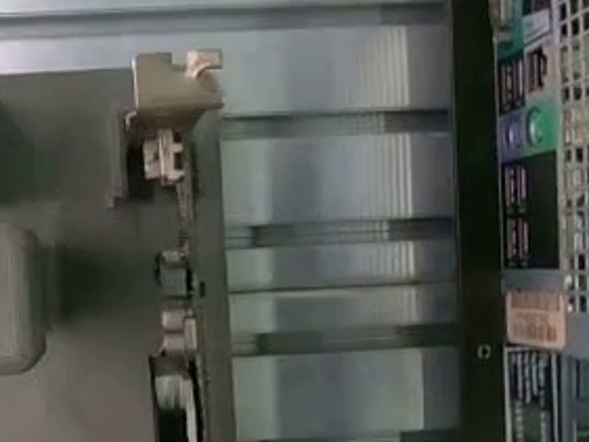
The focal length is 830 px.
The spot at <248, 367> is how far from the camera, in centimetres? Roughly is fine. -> 30 cm
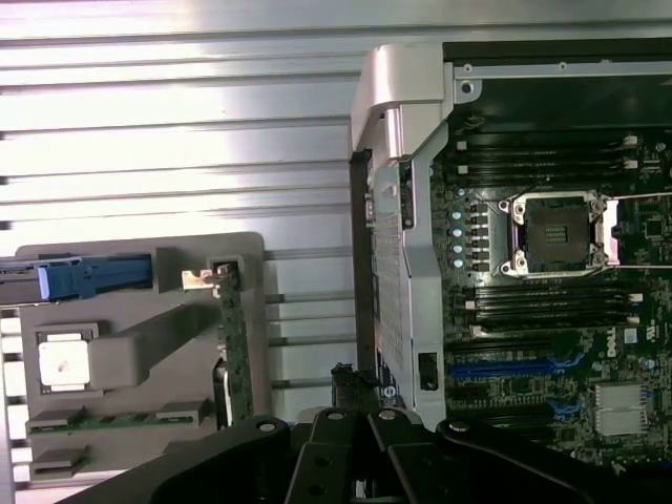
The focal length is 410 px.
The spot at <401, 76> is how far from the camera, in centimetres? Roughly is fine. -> 21 cm
